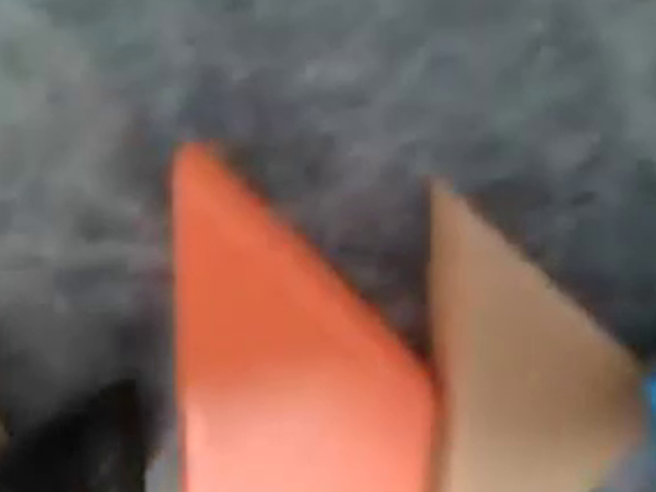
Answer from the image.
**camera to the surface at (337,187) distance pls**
0.104 metres.

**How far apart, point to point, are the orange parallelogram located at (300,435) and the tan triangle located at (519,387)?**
0.022 metres.

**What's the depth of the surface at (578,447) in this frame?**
0.111 metres.

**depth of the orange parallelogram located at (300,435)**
0.104 metres.

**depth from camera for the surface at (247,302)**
0.097 metres.

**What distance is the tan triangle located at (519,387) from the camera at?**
0.107 metres.

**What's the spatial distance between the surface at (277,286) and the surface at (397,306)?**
0.019 metres.

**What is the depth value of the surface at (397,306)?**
0.111 metres.

